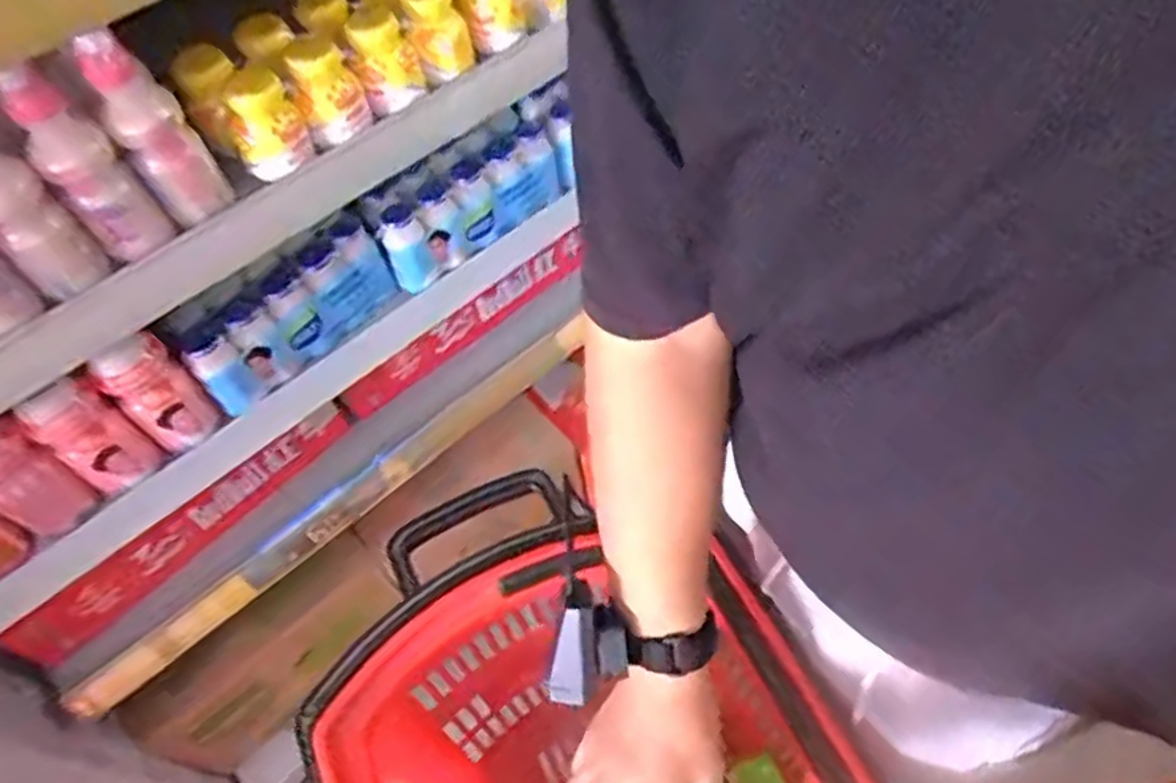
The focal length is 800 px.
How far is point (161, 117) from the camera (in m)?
0.562
